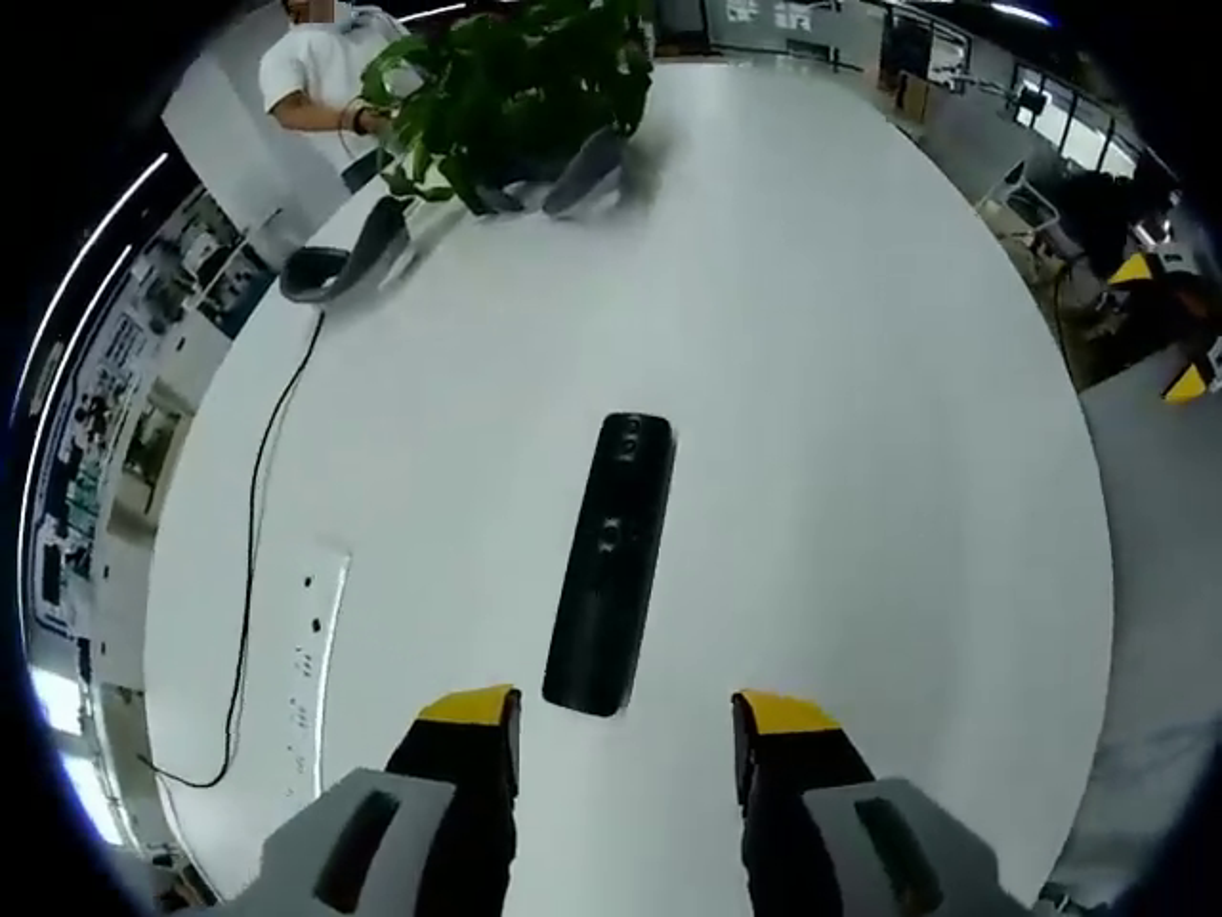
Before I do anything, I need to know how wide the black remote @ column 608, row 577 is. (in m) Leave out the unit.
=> 0.039
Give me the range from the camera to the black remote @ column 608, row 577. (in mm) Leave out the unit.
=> 187
